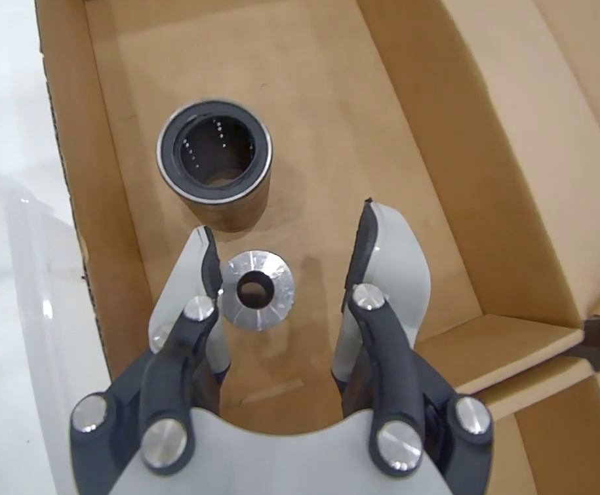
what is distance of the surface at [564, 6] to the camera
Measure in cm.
26

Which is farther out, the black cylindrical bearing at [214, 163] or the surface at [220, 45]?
surface at [220, 45]

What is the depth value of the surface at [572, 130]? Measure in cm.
21

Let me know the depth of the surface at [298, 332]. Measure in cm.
19

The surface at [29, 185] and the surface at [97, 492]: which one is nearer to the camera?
surface at [97, 492]

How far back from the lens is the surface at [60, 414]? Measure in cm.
18

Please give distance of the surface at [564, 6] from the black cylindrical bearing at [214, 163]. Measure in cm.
36

